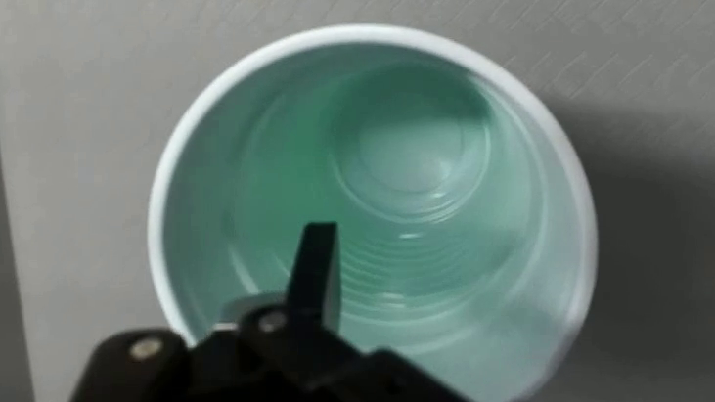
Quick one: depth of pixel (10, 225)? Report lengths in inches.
11.4 in
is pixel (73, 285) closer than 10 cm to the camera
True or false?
False
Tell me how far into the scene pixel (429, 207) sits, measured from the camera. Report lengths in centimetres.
25.2 cm
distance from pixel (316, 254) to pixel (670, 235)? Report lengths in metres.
0.167 m
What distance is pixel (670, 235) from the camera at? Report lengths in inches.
10.1 in
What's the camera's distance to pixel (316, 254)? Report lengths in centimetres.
14.2 cm
